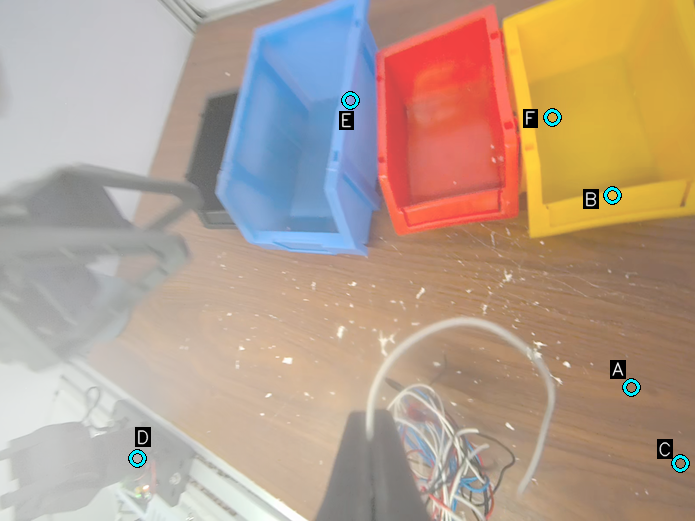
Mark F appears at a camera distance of 303 mm.
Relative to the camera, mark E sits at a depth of 297 mm.
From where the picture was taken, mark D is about 407 mm away.
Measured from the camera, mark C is 211 mm away.
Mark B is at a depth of 224 mm.
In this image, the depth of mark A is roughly 233 mm.
